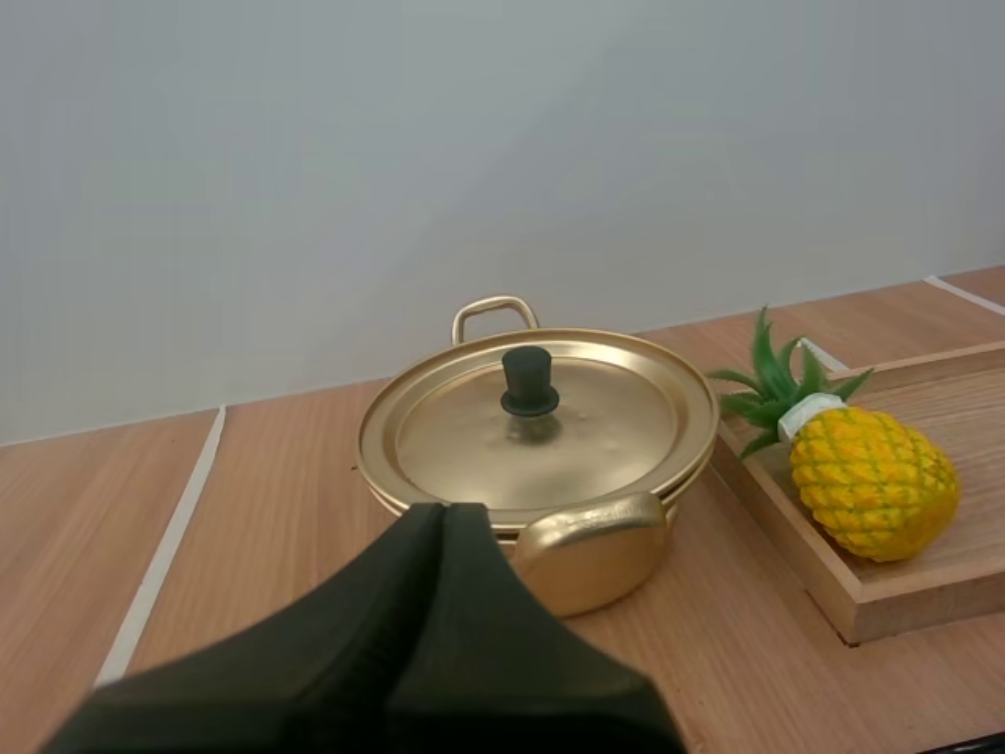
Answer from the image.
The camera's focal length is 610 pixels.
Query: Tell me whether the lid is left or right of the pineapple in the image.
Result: Left.
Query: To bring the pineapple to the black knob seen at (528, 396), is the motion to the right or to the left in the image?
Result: Left.
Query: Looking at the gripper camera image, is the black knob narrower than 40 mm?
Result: Yes.
